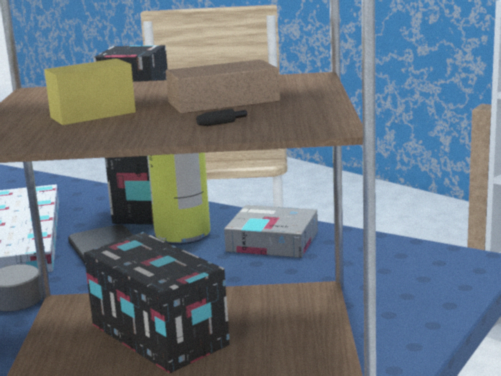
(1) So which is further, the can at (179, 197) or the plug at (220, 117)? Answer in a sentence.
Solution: It would be the can.
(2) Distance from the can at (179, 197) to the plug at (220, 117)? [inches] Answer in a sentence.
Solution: It's about 13.7 in.
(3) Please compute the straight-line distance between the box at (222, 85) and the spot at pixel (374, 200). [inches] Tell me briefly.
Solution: Straight line: 6.3 in.
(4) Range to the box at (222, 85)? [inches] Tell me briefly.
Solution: About 26.3 in.
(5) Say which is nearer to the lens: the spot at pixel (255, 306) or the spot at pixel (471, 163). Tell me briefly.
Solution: the spot at pixel (255, 306)
